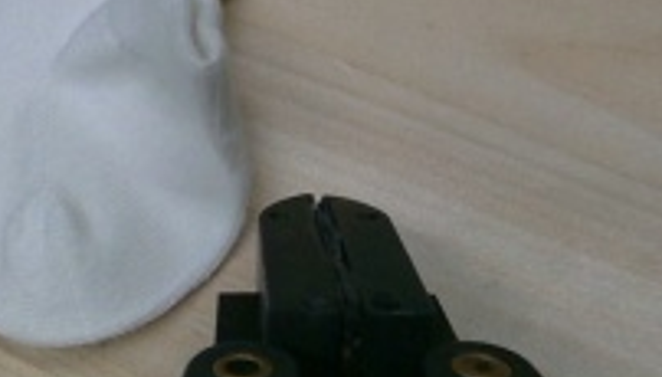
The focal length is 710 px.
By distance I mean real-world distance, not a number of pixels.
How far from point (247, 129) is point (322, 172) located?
0.017m

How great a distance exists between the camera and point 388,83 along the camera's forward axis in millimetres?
132

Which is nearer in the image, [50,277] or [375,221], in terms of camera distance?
[375,221]

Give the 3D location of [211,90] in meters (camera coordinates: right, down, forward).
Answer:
(-0.020, -0.017, 0.120)

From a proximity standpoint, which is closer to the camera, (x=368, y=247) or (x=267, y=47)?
(x=368, y=247)

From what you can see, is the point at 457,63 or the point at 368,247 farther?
the point at 457,63

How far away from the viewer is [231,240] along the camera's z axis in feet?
0.369

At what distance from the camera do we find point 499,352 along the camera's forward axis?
7.5 centimetres

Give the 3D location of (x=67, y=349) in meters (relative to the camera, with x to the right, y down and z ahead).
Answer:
(-0.044, 0.027, 0.114)

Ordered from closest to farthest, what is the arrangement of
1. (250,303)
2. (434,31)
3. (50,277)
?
(250,303) → (50,277) → (434,31)

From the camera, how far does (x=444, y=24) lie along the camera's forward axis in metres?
0.137

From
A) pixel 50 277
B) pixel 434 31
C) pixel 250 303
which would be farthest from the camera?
pixel 434 31

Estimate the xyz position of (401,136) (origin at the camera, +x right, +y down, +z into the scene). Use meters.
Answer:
(0.012, -0.009, 0.127)

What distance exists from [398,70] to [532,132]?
0.086 feet

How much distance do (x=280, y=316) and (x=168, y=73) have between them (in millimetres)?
50

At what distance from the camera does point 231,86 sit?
0.130 metres

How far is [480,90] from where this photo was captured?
13.0 centimetres

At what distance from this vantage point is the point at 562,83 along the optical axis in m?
0.129

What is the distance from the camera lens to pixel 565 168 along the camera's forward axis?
0.122 metres

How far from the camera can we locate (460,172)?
12.3 centimetres

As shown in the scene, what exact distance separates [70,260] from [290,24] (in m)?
0.061

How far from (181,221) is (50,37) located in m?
0.046
